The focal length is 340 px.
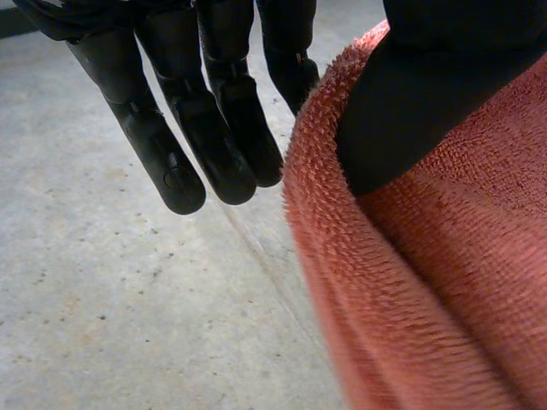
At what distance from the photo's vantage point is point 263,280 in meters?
0.57

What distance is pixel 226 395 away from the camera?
469 millimetres

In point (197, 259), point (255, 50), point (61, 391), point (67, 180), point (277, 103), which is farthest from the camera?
point (255, 50)

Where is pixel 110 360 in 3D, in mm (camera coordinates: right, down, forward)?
(-242, 227, 492)

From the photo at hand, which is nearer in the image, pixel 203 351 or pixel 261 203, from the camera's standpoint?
pixel 203 351

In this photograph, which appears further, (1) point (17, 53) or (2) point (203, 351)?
(1) point (17, 53)

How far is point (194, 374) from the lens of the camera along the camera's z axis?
484 mm

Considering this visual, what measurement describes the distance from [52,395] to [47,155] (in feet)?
1.66

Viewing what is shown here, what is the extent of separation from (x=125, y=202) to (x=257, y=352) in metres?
0.39

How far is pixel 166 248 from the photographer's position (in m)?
0.61

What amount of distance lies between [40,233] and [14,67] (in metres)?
0.63

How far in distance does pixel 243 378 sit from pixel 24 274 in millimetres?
417

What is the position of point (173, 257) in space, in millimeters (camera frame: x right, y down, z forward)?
(-180, 88, 596)

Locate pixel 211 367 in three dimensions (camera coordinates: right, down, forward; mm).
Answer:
(-92, 235, 491)

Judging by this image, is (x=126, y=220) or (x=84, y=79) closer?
(x=126, y=220)

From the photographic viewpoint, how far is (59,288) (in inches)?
22.00

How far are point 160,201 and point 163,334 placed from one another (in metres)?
0.27

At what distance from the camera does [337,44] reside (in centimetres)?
105.9

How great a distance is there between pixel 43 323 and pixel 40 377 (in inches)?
3.26

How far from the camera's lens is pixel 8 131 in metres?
0.78

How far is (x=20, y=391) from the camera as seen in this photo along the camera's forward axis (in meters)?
0.47

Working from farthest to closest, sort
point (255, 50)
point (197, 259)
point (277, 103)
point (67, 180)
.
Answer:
point (255, 50)
point (277, 103)
point (67, 180)
point (197, 259)

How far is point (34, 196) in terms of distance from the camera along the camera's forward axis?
0.67 metres
